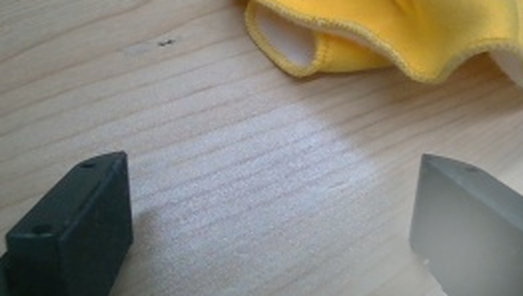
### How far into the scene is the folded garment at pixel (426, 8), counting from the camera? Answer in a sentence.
The folded garment at pixel (426, 8) is at a depth of 112 mm.

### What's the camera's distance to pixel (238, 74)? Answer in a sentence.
The distance between the camera and pixel (238, 74) comes out to 130 mm.

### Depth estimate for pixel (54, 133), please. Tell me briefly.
From the lens, pixel (54, 133) is about 116 mm away.

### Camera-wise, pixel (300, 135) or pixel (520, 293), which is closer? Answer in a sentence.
Comparing pixel (300, 135) and pixel (520, 293), the smaller distance from the camera belongs to pixel (520, 293).

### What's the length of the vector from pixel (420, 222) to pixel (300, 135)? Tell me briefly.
Pixel (420, 222) and pixel (300, 135) sit about 41 mm from each other.

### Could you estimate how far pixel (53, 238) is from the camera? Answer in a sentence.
Relative to the camera, pixel (53, 238) sits at a depth of 58 mm.

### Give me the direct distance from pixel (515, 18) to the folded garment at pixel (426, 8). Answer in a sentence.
Taking depth into account, pixel (515, 18) and the folded garment at pixel (426, 8) are 20 mm apart.

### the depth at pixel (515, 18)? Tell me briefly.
The z-distance from the camera to pixel (515, 18) is 99 mm.

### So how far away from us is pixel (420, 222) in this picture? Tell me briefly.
By my estimate, pixel (420, 222) is 92 mm from the camera.

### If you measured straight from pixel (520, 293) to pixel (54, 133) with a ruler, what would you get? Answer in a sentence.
The direct distance between pixel (520, 293) and pixel (54, 133) works out to 110 mm.

